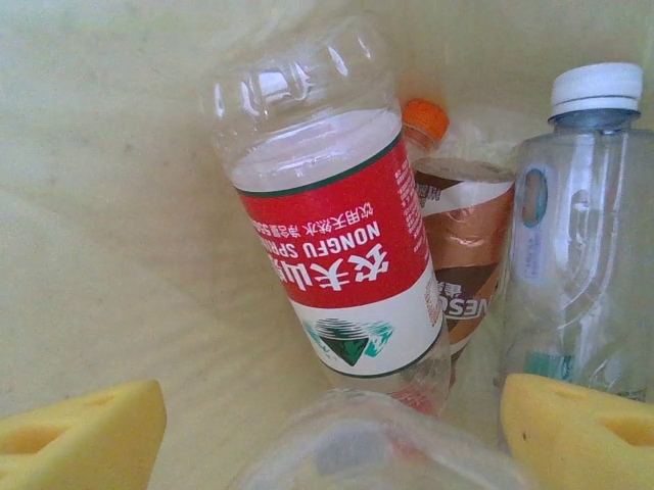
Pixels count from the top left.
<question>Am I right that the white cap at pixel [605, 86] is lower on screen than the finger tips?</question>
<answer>no</answer>
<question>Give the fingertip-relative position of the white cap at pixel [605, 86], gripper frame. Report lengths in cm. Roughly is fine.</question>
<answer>10 cm right, then 6 cm up, then 9 cm forward</answer>
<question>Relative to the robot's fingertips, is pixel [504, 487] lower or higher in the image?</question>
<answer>lower</answer>
